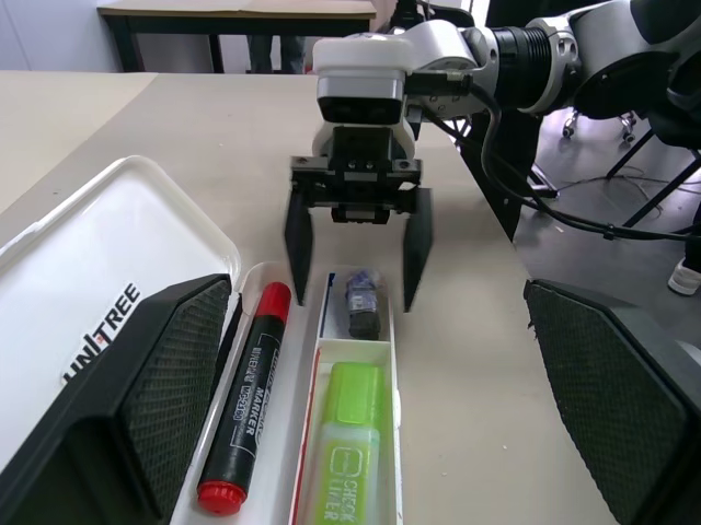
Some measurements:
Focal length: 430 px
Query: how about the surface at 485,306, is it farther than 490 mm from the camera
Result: no
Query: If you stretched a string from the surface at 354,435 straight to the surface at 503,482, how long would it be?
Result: 66 mm
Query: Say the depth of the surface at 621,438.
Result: 68 mm
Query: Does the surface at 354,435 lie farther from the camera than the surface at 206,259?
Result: no
